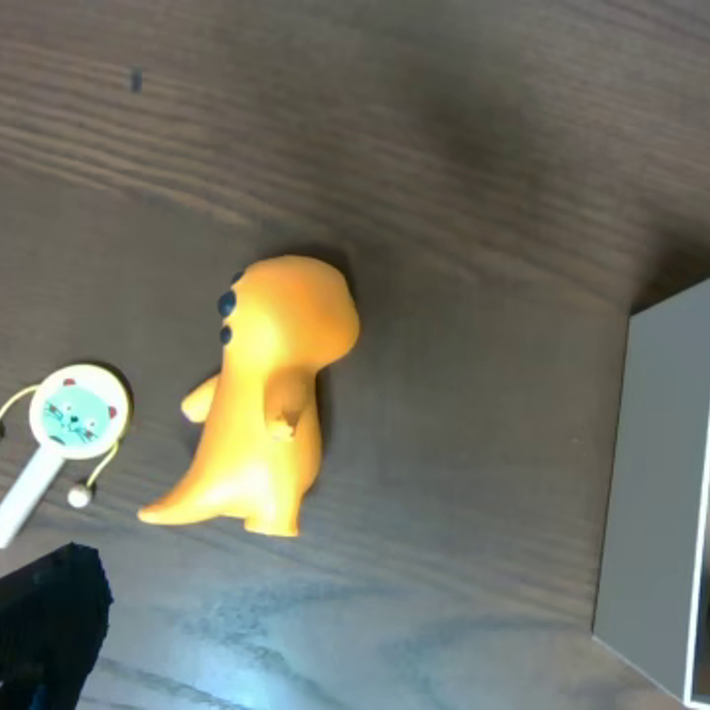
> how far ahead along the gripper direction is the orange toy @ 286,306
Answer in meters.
0.215 m
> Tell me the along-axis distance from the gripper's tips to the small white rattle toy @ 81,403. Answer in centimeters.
22.4 cm
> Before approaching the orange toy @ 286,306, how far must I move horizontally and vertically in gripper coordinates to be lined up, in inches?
2.1 in to the left / 1.6 in down
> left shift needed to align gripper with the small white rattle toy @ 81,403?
yes
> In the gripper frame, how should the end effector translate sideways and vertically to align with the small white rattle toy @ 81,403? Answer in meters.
0.170 m to the left / 0.101 m down
